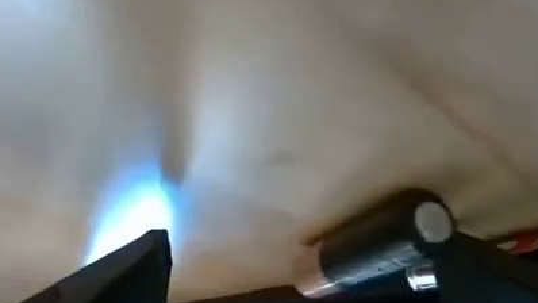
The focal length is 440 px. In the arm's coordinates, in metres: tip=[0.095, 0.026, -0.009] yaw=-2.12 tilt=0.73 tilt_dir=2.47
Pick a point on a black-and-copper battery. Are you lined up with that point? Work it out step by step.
Black-and-copper battery: pixel (380, 244)
Where the gripper would land, going straight down: (312, 228)
Error right in the image ≈ 0.015 m
Error up in the image ≈ 0.014 m, after correcting for the viewing angle (in raw pixels, the point is below the landing spot)
Image right, in the arm's axes = (cos(yaw), sin(yaw)) = (cos(-2.12), sin(-2.12)) = (-0.522, -0.853)
Image up, in the arm's axes = (-sin(yaw), cos(yaw)) = (0.853, -0.522)
Move = error right × image right + error up × image up = 0.015 × (-0.522, -0.853) + 0.014 × (0.853, -0.522) = (0.004, -0.020) m
New position = tip + move = (0.095, 0.026) + (0.004, -0.020) = (0.099, 0.006) m
Length of the move = √(0.004² + (-0.020)²) = 0.02040 m
Lined up (within 0.02 m)? 0.02040 ≥ 0.02, so no
